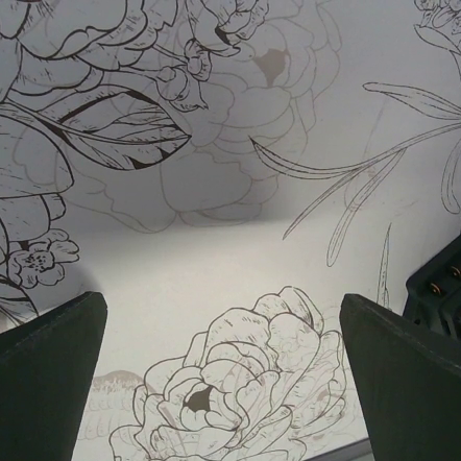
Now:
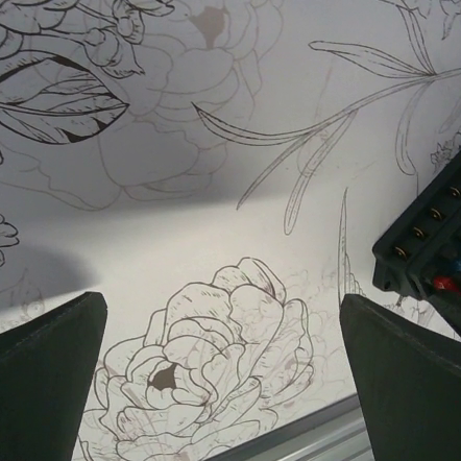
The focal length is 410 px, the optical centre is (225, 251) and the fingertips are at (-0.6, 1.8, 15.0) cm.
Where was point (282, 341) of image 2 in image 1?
[316, 372]
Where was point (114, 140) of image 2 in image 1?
[174, 168]
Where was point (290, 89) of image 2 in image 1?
[342, 126]
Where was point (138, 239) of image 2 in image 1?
[187, 262]
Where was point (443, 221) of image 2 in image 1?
out of view
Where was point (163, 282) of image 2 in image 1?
[207, 305]
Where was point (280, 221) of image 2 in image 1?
[323, 253]
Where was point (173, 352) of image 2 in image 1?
[210, 374]
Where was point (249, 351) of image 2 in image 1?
[283, 379]
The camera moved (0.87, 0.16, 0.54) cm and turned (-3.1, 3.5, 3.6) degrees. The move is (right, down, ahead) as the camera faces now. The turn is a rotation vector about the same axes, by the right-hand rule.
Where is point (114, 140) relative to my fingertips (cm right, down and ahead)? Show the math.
Match in image 1: (174, 168)
Lens distortion: small
With the camera's turn undone = (174, 168) rotated by (3.1, -3.5, -3.6) degrees = (142, 148)
Disparity in x = 142 - 114 = 28 px
Pixels from centre = 142 - 225 = -83 px
Depth = (focal length × move right - pixels from centre × move ahead) / disparity = (410 × 0.87 - (-83) × 0.54) / 28 = (356.7 - (-44.82)) / 28 = 401.52 / 28 = 14.3 cm
Right of the camera = (x - centre x) × depth / focal length = (114 - 225) × 14.3 / 410 = -3.9 cm
Down from the camera = (y - centre y) × depth / focal length = (140 - 251) × 14.3 / 410 = -3.9 cm
From the fingertips = (right, down, depth) - fingertips = (-3.9, -3.9, 14.3) - (-0.6, 1.8, 15.0) = (-3.3, -5.7, -0.7) cm
Is that point where the fingertips would close? no
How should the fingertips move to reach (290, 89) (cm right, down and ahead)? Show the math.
Match in image 1: (342, 126)
Lens distortion: small
With the camera's turn undone = (342, 126) rotated by (3.1, -3.5, -3.6) degrees = (309, 97)
Disparity in x = 309 - 290 = 19 px
Pixels from centre = 309 - 225 = 84 px
Depth = (focal length × move right - pixels from centre × move ahead) / disparity = (410 × 0.87 - 84 × 0.54) / 19 = (356.7 - 45.36) / 19 = 311.34 / 19 = 16.4 cm
Right of the camera = (x - centre x) × depth / focal length = (290 - 225) × 16.4 / 410 = 2.6 cm
Down from the camera = (y - centre y) × depth / focal length = (89 - 251) × 16.4 / 410 = -6.5 cm
From the fingertips = (right, down, depth) - fingertips = (2.6, -6.5, 16.4) - (-0.6, 1.8, 15.0) = (3.2, -8.3, 1.4) cm
Is that point where the fingertips would close? no
